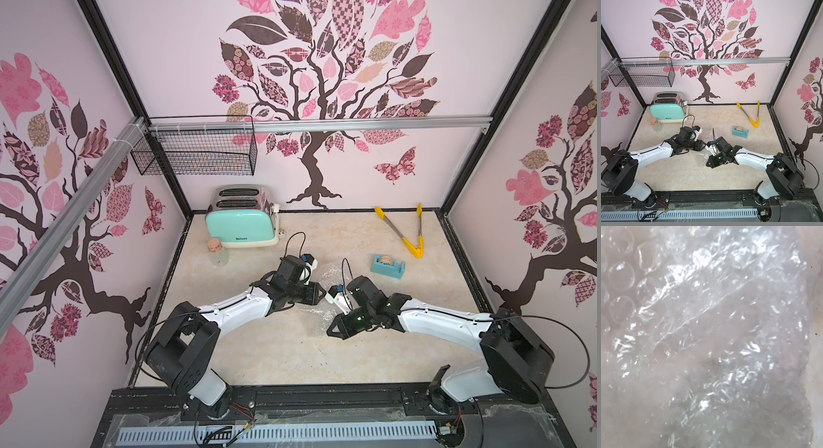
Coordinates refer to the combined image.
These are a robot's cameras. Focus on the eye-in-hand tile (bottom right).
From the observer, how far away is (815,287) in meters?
0.433

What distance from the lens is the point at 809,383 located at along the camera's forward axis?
0.362 metres

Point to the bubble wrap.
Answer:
(684,326)

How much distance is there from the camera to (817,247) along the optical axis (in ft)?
1.560

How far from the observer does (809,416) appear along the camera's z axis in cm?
34.5
